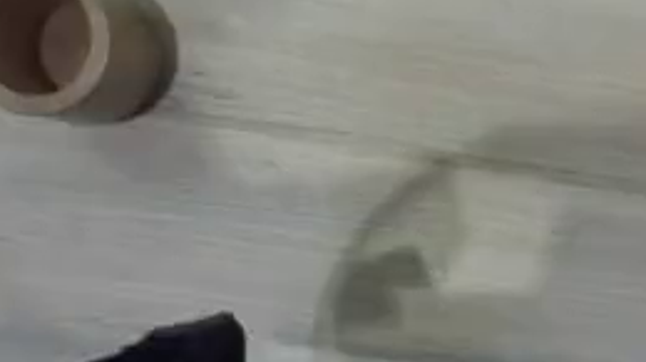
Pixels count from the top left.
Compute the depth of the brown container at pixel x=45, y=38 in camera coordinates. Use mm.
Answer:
421 millimetres
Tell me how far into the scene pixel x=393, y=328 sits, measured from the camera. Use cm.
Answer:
39.7 centimetres
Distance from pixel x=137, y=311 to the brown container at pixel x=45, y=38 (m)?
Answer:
0.125 metres
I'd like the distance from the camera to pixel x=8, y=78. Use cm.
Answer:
37.7 centimetres
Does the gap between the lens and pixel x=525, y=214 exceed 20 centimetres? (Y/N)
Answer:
Y
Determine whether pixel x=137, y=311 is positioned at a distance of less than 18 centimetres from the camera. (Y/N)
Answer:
N
